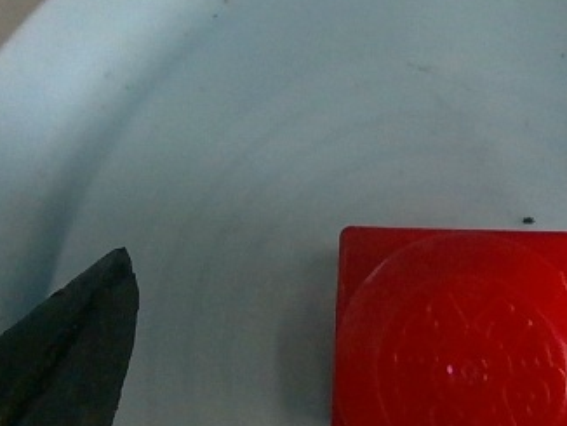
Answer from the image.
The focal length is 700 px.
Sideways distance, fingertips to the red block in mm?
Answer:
2 mm to the right or so.
